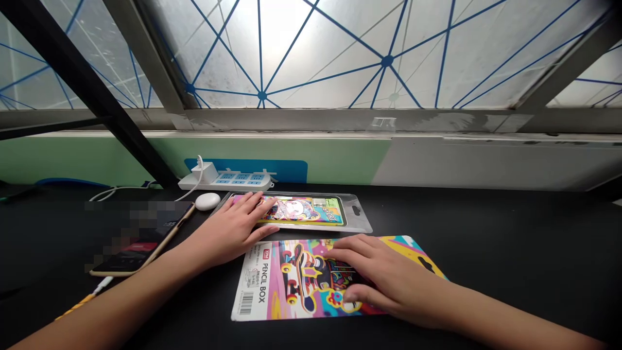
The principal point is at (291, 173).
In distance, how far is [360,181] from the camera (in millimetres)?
418

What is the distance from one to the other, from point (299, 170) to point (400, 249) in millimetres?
296

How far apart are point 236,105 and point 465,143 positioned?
548mm

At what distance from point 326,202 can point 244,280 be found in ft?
0.687

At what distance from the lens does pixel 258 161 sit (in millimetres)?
424

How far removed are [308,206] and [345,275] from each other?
144 mm

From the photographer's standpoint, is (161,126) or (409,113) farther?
(161,126)

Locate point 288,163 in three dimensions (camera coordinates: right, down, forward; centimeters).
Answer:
(-0.7, -3.7, 42.2)

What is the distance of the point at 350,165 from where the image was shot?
397 mm

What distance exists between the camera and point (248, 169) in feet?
1.449

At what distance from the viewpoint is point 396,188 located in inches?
15.99

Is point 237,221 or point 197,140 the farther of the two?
point 197,140

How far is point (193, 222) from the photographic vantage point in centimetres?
32.5

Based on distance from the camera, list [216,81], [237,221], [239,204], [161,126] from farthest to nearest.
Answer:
[161,126] > [216,81] > [239,204] > [237,221]

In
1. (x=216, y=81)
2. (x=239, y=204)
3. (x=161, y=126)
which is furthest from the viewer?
(x=161, y=126)

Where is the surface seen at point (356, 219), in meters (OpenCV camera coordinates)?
(0.118, 0.110, 0.274)

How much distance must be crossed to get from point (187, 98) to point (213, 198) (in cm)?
33.1

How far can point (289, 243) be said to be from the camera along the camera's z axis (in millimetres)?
265

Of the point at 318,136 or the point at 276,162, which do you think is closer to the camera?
the point at 318,136

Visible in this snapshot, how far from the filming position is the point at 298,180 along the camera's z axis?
45.2cm

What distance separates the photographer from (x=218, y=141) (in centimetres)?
39.3

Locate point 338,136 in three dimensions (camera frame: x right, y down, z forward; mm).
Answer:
(113, -117, 366)

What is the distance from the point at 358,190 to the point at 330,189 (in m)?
0.073
